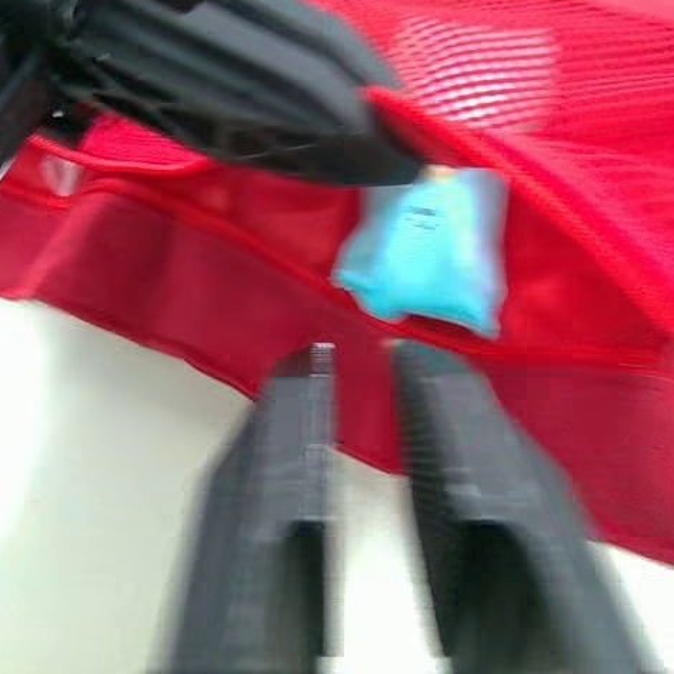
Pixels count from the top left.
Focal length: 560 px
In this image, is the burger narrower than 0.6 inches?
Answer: Can't see any burger.
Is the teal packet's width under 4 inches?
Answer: Yes.
